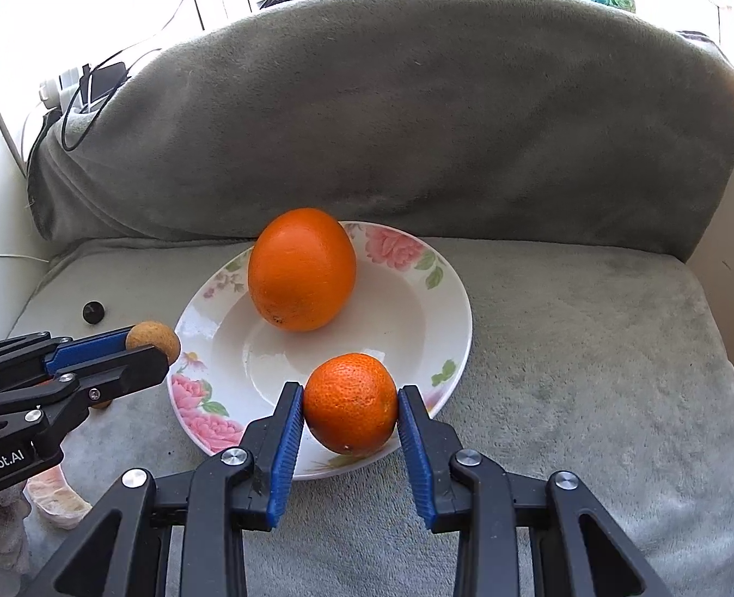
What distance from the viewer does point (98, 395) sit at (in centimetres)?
9.5

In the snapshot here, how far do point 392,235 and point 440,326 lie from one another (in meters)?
0.08

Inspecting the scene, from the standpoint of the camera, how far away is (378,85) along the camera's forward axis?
0.598 feet

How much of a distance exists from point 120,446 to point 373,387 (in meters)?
0.20

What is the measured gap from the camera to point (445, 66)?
0.16m

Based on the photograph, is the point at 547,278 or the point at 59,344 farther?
the point at 547,278

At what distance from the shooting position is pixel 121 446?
0.17m

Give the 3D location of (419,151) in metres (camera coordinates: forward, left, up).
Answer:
(0.215, -0.037, 0.102)

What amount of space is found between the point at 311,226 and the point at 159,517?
160 mm

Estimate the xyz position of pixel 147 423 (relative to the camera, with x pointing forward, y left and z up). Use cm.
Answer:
(18.2, 14.8, -8.5)

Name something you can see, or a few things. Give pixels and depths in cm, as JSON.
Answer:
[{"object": "small mandarin", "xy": [352, 403], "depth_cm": 10.5}]

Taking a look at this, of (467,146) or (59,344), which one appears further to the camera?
(467,146)

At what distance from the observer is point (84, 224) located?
1.094 feet

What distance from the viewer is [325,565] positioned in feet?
0.39

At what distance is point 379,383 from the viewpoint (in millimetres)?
111

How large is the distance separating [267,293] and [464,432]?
12.9 cm

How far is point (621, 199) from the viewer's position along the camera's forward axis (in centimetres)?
19.4
